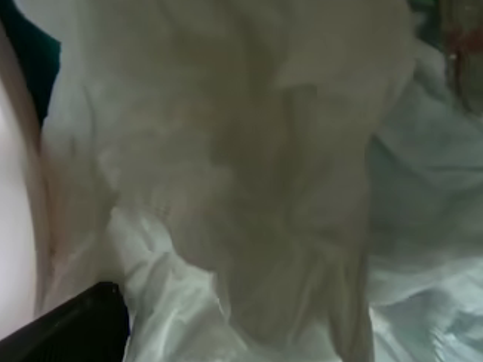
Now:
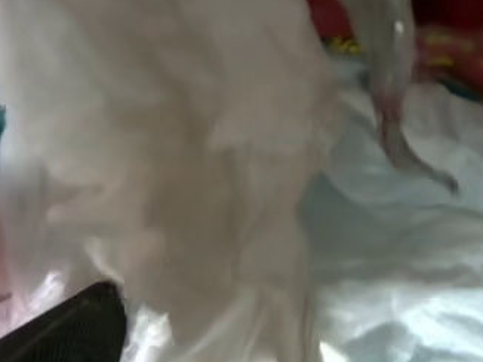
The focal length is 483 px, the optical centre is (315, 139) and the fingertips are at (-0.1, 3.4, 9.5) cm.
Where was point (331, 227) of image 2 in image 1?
[385, 186]
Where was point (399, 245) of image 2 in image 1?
[449, 210]
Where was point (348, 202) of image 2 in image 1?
[400, 164]
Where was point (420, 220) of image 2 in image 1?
[473, 183]
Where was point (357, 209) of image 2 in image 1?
[409, 172]
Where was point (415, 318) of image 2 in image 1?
[459, 284]
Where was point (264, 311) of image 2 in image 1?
[317, 269]
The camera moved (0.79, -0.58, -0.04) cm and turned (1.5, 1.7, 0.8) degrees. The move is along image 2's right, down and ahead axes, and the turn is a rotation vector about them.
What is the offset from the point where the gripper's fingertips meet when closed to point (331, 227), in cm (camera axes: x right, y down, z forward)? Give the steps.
In image 1: (385, 186)
Lens distortion: small
With the camera's turn undone = (385, 186) rotated by (-1.5, -1.7, -0.8) degrees = (371, 198)
Parallax in x = 371 - 331 = 40 px
Pixels from centre = 371 - 315 = 56 px
Depth = (focal length * move right - pixels from centre * move ahead) / parallax = (483 * 0.79 - 56 * (-0.04)) / 40 = (381.57 - (-2.24)) / 40 = 383.81 / 40 = 9.6 cm
Right of the camera = (x - centre x) * depth / focal length = (331 - 315) * 9.6 / 483 = 0.3 cm
Down from the camera = (y - centre y) * depth / focal length = (227 - 139) * 9.6 / 483 = 1.7 cm
From the fingertips = (right, down, depth) - fingertips = (0.3, 1.7, 9.6) - (-0.1, 3.4, 9.5) = (0.4, -1.7, 0.1) cm
Would the fingertips close on that exact spot? maybe
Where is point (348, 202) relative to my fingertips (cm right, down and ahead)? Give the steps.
In image 1: (400, 164)
Lens distortion: small
With the camera's turn undone = (400, 164) rotated by (-1.5, -1.7, -0.8) degrees = (386, 175)
Parallax in x = 386 - 348 = 38 px
Pixels from centre = 386 - 315 = 71 px
Depth = (focal length * move right - pixels from centre * move ahead) / parallax = (483 * 0.79 - 71 * (-0.04)) / 38 = (381.57 - (-2.84)) / 38 = 384.41 / 38 = 10.1 cm
Right of the camera = (x - centre x) * depth / focal length = (348 - 315) * 10.1 / 483 = 0.7 cm
Down from the camera = (y - centre y) * depth / focal length = (202 - 139) * 10.1 / 483 = 1.3 cm
From the fingertips = (right, down, depth) - fingertips = (0.7, 1.3, 10.1) - (-0.1, 3.4, 9.5) = (0.8, -2.1, 0.6) cm
Would the fingertips close on that exact spot? maybe
